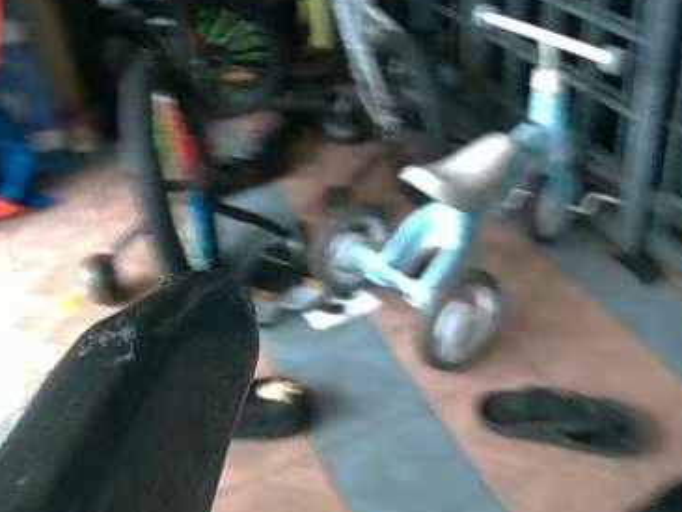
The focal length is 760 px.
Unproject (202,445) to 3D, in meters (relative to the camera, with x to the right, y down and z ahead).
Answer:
(-0.015, 0.021, 0.084)

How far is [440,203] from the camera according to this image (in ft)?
4.037

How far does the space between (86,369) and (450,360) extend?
1.115 meters

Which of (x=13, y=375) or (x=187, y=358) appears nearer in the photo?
(x=187, y=358)

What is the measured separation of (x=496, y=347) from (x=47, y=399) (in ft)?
3.910

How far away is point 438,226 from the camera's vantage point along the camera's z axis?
123.9cm

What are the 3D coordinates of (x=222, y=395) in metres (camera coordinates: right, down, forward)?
(-0.013, 0.016, 0.090)

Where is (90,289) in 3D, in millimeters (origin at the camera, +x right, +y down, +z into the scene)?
(-436, 60, 1409)

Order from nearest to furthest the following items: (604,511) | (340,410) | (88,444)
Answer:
(88,444)
(604,511)
(340,410)

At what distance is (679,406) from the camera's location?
1.070 meters

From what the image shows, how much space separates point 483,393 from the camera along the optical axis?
1146 mm

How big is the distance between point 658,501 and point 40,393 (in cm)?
102.0

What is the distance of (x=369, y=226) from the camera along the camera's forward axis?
1.333 m

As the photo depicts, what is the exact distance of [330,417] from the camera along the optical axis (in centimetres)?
115.9

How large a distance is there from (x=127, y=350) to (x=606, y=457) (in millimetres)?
1065

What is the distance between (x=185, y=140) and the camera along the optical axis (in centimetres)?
137.0

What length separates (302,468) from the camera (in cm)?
109.2

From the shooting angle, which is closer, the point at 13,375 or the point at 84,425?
the point at 84,425

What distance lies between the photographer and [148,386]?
73mm

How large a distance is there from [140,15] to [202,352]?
138.3cm

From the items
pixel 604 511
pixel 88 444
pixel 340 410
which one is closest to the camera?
pixel 88 444

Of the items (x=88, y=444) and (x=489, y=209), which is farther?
(x=489, y=209)

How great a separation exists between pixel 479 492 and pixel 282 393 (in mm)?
322
